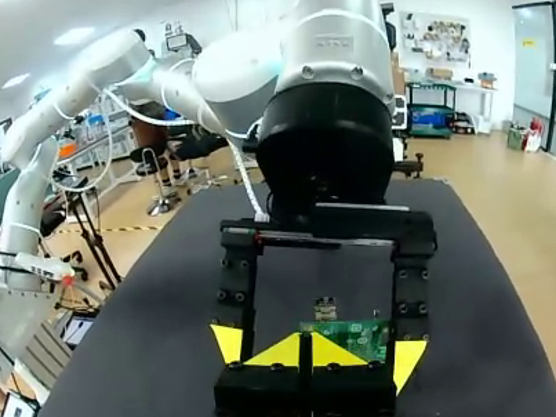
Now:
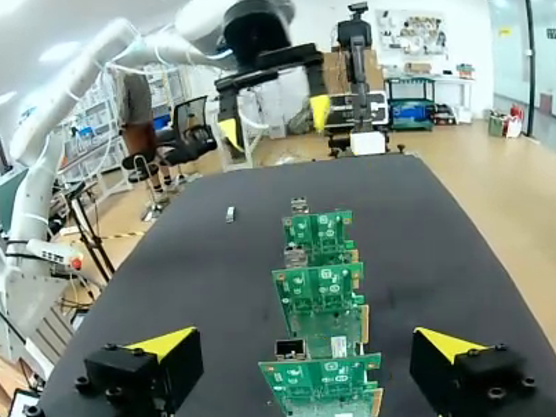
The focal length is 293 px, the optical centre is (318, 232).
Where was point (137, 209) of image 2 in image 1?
[144, 201]
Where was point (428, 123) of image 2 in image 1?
[446, 131]
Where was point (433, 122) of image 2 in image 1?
[452, 130]
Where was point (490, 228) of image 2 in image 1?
[506, 249]
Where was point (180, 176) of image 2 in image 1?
[190, 169]
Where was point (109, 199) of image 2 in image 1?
[116, 189]
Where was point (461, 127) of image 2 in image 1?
[479, 137]
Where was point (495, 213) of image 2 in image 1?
[512, 233]
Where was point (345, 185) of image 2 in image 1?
hidden
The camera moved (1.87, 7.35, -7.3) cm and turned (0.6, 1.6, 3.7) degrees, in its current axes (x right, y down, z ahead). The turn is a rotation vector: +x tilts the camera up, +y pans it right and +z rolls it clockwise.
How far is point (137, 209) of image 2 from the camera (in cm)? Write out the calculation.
Same point in image 1: (144, 201)
Lens distortion: too large to triangulate
Depth ≈ 262.8 cm
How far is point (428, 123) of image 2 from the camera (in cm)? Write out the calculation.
Same point in image 1: (446, 131)
Lens distortion: too large to triangulate
Depth ≈ 346.9 cm
